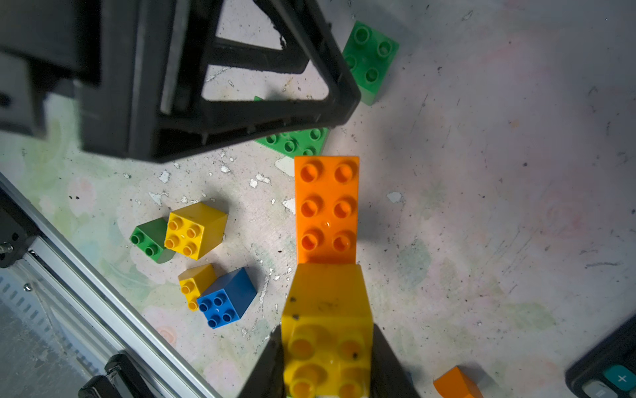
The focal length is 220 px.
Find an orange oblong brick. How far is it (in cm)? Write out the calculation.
Pixel: (327, 206)
Endpoints: (295, 210), (357, 210)
Apparent size = 357 - 295 = 62 px
True size ~ 3.0 cm
Depth = focal length * true size / apparent size = 220 * 3.0 / 62 = 10.6 cm
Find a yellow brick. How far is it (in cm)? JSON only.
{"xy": [327, 310], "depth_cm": 7.8}
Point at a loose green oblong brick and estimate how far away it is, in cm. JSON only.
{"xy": [295, 143], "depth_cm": 18.3}
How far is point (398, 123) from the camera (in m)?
0.191
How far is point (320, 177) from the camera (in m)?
0.107
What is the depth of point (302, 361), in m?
0.075
